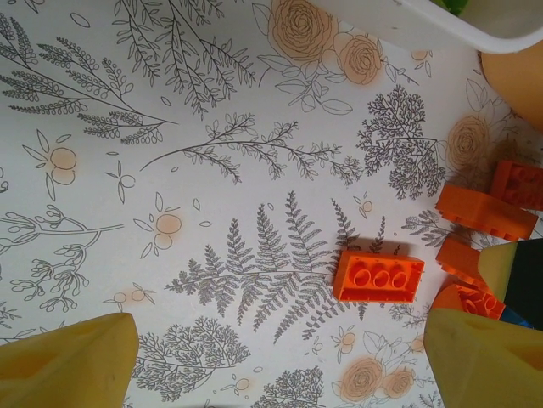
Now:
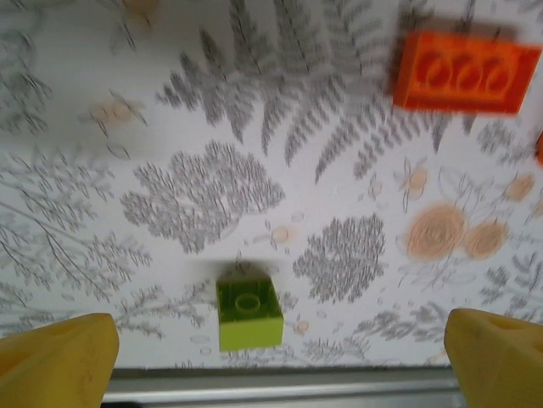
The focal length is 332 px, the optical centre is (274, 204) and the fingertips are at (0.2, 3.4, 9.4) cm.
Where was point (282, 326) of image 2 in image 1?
out of view
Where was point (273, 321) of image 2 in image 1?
out of view
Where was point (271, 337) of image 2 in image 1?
out of view
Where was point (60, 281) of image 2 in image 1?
out of view
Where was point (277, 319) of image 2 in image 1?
out of view
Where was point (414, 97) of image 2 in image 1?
[346, 290]
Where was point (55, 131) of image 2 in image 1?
[82, 309]
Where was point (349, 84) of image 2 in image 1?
[303, 278]
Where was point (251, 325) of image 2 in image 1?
out of view
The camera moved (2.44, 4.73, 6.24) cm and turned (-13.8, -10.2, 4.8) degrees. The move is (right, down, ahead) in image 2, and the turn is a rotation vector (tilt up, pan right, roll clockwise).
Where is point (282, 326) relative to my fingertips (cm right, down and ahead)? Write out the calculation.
Same point in image 1: out of view, so can't triangulate
Estimated depth ≈ 16.5 cm
Right of the camera = (x - centre x) * depth / focal length = (282 - 274) * 16.5 / 332 = 0.4 cm
Down from the camera = (y - centre y) * depth / focal length = (326 - 204) * 16.5 / 332 = 6.1 cm
From the fingertips = (right, down, depth) - fingertips = (0.4, 6.1, 16.5) - (0.2, 3.4, 9.4) = (0.2, 2.7, 7.1) cm
Is that point where the fingertips would close? no
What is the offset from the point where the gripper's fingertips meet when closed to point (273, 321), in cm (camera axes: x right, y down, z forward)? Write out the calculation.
Same point in image 1: out of view, so can't triangulate
Estimated depth ≈ 16.2 cm
Right of the camera = (x - centre x) * depth / focal length = (273 - 274) * 16.2 / 332 = 0.0 cm
Down from the camera = (y - centre y) * depth / focal length = (321 - 204) * 16.2 / 332 = 5.7 cm
From the fingertips = (right, down, depth) - fingertips = (0.0, 5.7, 16.2) - (0.2, 3.4, 9.4) = (-0.2, 2.3, 6.8) cm
Is that point where the fingertips would close? no
